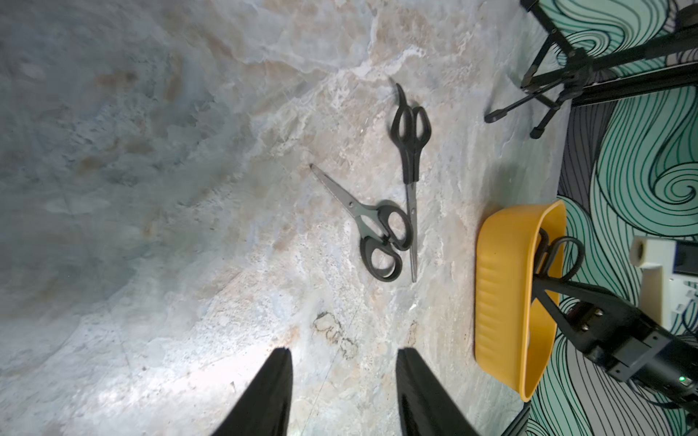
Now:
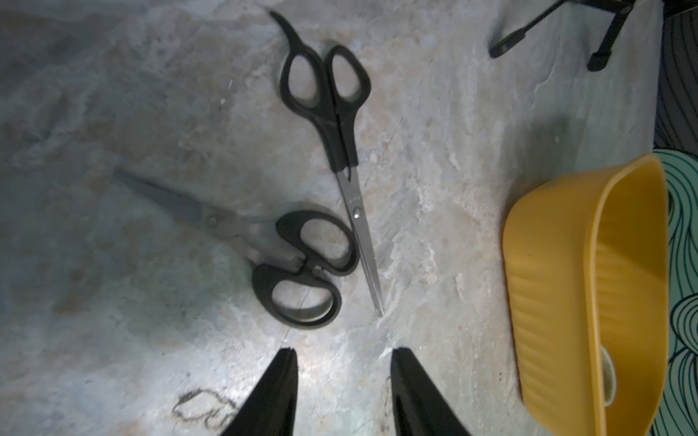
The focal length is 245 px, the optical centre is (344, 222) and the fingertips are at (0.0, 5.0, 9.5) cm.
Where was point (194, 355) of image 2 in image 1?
[327, 288]
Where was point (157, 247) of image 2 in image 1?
[322, 216]
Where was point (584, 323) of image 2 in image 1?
[522, 303]
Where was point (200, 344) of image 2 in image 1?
[331, 282]
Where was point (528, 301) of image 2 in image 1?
[490, 284]
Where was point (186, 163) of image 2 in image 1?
[341, 166]
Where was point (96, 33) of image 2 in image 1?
[315, 81]
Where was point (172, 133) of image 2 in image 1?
[338, 147]
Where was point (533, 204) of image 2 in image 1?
[498, 221]
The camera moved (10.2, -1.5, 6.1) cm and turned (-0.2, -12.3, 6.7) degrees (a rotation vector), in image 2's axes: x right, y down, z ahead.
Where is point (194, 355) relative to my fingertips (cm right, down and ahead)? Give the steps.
Same point in image 1: (327, 288)
Lens distortion: small
With the camera's turn undone = (327, 288) rotated by (0.2, 12.3, -6.7) degrees = (388, 286)
Parallax in x = 388 - 194 = 194 px
Pixels from centre = 388 - 344 = 44 px
Depth = (focal length * move right - pixels from centre * move ahead) / parallax = (245 * 10.2 - 44 * 6.1) / 194 = (2499 - 268.4) / 194 = 2230.6 / 194 = 11.5 cm
Right of the camera ≈ -7.1 cm
Down from the camera ≈ 5.8 cm
From the fingertips = (right, down, depth) - fingertips = (-7.1, 5.8, 11.5) - (0.0, 5.0, 9.5) = (-7.1, 0.8, 2.0) cm
If I closed now, would that point be between the fingertips? no
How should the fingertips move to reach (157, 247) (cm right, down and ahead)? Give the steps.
Same point in image 1: (322, 216)
Lens distortion: small
With the camera's turn undone = (322, 216) rotated by (0.2, 12.3, -6.7) degrees = (374, 215)
Parallax in x = 374 - 157 = 217 px
Pixels from centre = 374 - 344 = 30 px
Depth = (focal length * move right - pixels from centre * move ahead) / parallax = (245 * 10.2 - 30 * 6.1) / 217 = (2499 - 183) / 217 = 2316 / 217 = 10.7 cm
Right of the camera = (x - centre x) * depth / focal length = (157 - 344) * 10.7 / 245 = -8.2 cm
Down from the camera = (y - centre y) * depth / focal length = (247 - 222) * 10.7 / 245 = 1.1 cm
From the fingertips = (right, down, depth) - fingertips = (-8.2, 1.1, 10.7) - (0.0, 5.0, 9.5) = (-8.2, -3.9, 1.2) cm
If I closed now, would that point be between the fingertips? no
